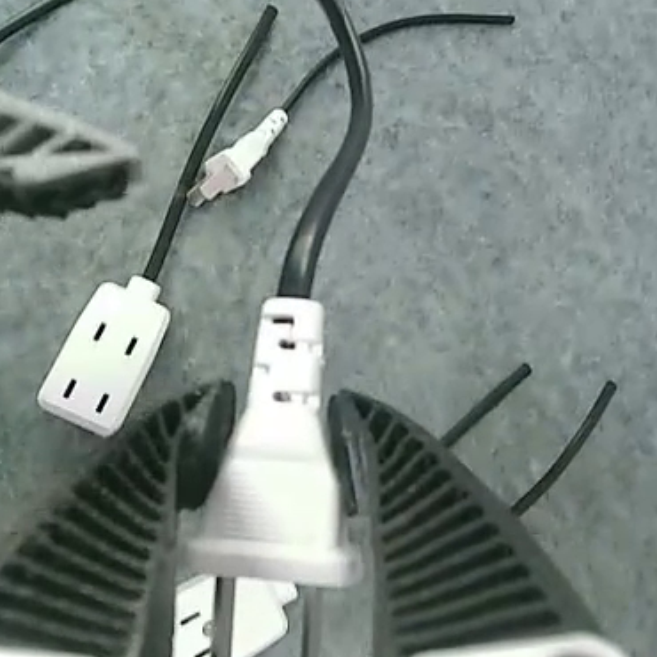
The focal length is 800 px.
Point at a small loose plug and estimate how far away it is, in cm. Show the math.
Pixel: (237, 160)
Edges: (188, 200), (281, 131)
Size in pixels = sqrt((281 - 188)^2 + (200 - 131)^2) = 116 px
True size ≈ 4.6 cm
Depth = focal length * true size / size in pixels = 800 * 4.6 / 116 = 31.7 cm
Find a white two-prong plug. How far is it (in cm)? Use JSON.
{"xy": [276, 474], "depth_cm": 10.9}
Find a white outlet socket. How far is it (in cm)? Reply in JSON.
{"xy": [105, 356], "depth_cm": 28.0}
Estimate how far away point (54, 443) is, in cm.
28.6
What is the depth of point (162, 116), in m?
0.319
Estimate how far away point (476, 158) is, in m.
0.343
